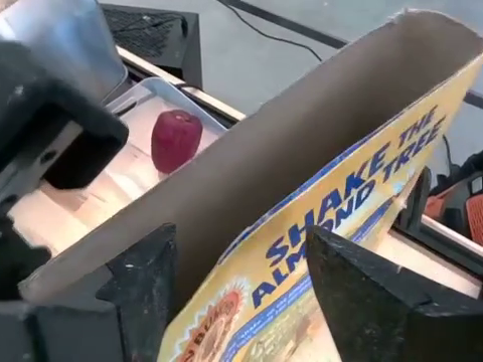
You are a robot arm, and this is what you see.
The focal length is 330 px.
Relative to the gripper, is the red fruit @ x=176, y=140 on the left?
Yes.
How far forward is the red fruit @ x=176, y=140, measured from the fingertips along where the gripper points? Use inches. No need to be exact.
The forward distance from the fingertips along the gripper's axis to the red fruit @ x=176, y=140 is 12 in.
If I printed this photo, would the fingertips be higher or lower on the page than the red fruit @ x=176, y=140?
The fingertips are lower in the photo.
